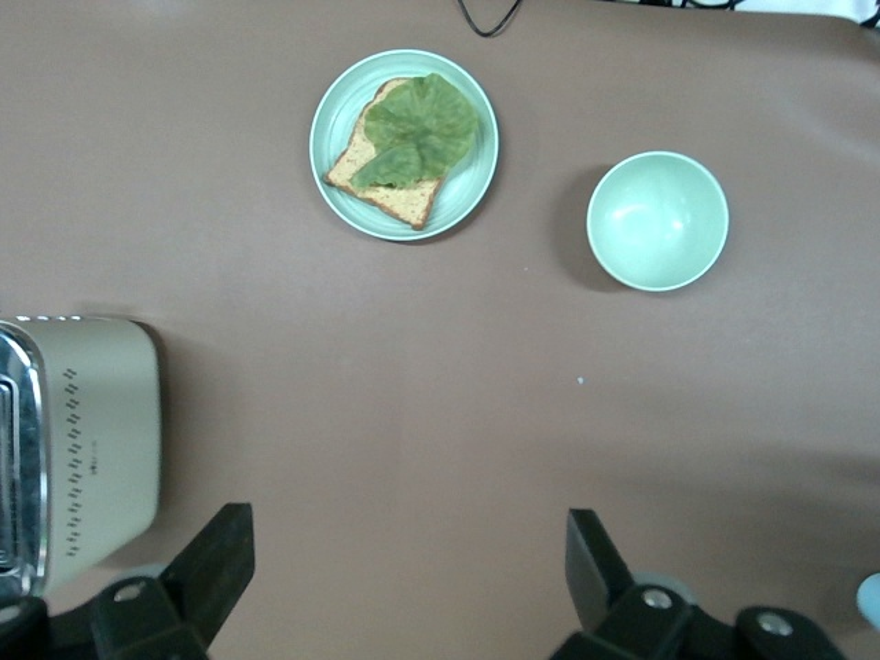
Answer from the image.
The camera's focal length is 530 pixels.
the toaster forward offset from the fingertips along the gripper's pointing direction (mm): 309
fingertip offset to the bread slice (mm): left: 29; up: 163; forward: 408
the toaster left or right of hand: left
